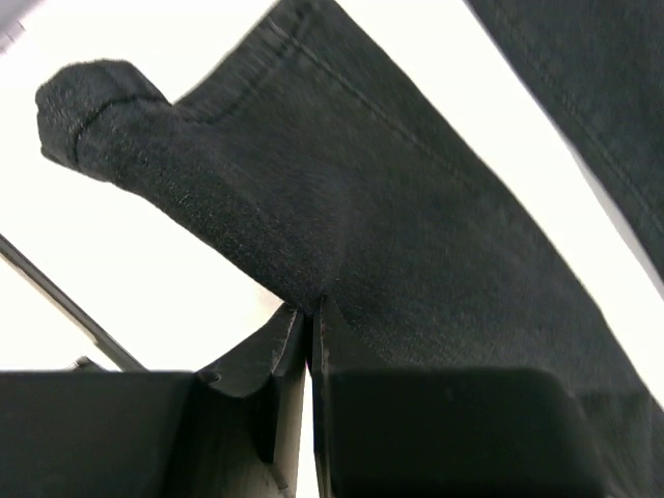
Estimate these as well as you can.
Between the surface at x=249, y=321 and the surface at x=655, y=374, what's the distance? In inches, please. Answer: 11.4
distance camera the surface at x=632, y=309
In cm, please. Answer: 27.4
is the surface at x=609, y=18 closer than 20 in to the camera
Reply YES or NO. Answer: YES
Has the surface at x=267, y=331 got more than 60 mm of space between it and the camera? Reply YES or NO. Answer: YES
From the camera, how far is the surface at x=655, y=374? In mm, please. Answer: 286
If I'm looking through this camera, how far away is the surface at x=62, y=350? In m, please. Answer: 0.253
